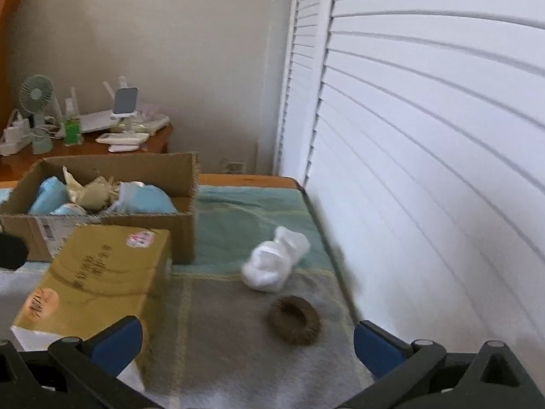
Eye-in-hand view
Prompt: Is the brown scrunchie wider than 7 centimeters in width? True or false?
Response: false

Prompt: Relative to the photo, should the cardboard box @ (x=175, y=172) be pushed down or up so it arrives at the brown scrunchie?
Response: down

Prompt: For the cardboard box @ (x=175, y=172) to end up at the brown scrunchie, does it shift right or left?
Response: right

Prompt: Thinking about the brown scrunchie, would the cardboard box @ (x=175, y=172) need to go farther away from the camera or closer to the camera to end up in the same spot?
Response: closer

